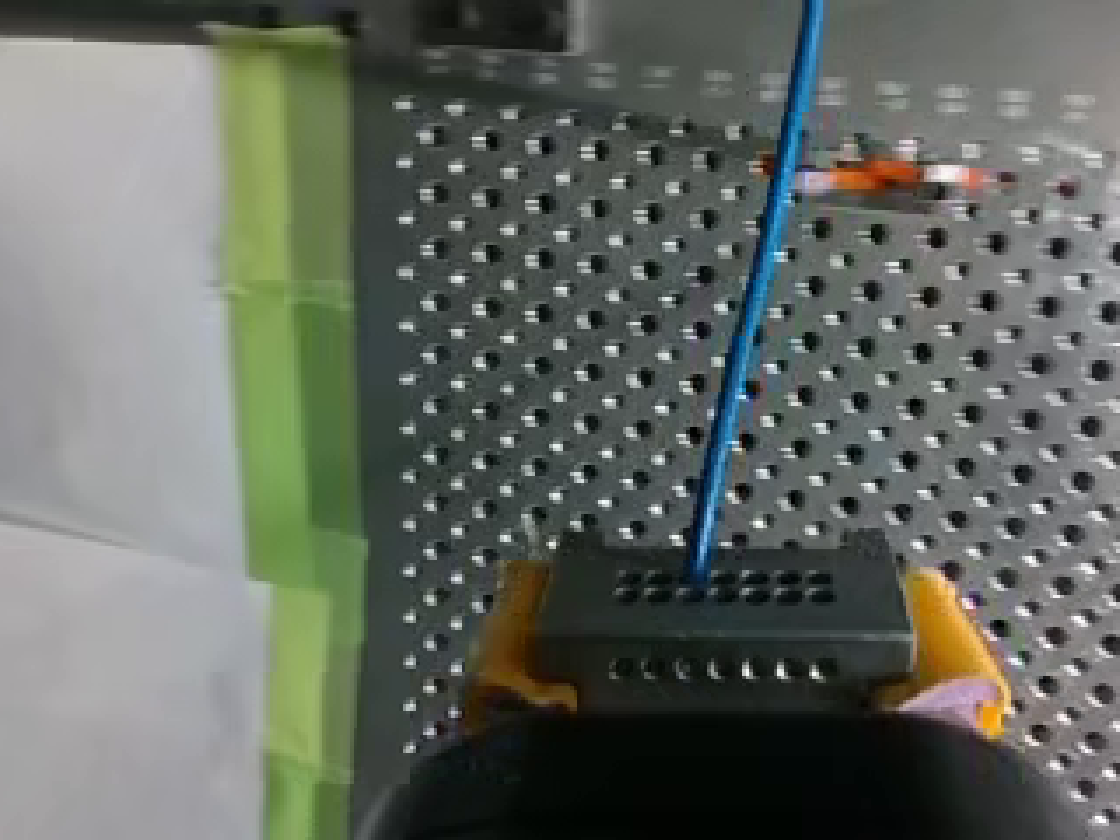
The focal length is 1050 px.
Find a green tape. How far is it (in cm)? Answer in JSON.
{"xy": [285, 68], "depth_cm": 38.2}
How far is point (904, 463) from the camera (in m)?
0.389
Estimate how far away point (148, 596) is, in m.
0.454
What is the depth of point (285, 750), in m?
0.461
